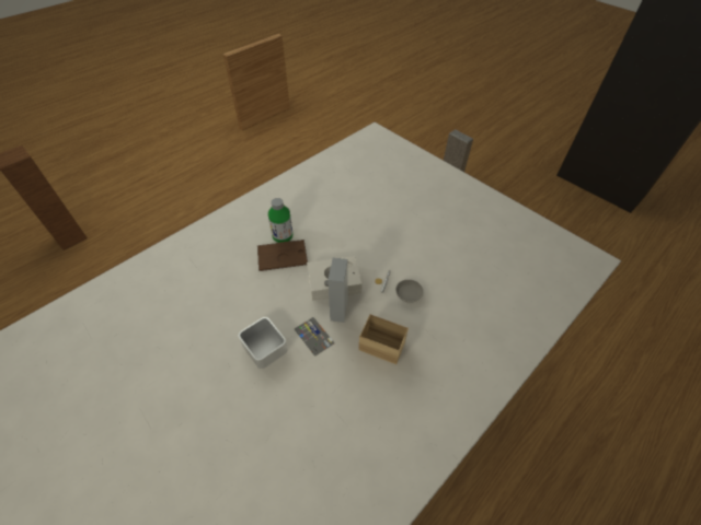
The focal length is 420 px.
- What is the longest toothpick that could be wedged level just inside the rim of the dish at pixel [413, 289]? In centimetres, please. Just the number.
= 6
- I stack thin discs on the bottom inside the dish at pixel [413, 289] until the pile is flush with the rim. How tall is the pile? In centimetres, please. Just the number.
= 1
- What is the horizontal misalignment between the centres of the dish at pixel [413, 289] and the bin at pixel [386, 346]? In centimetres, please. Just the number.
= 16
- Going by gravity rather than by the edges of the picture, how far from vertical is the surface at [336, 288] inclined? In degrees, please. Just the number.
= 0
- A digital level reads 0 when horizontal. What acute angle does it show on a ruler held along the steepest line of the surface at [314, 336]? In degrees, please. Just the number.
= 0
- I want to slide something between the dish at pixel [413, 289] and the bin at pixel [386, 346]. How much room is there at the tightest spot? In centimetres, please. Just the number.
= 9
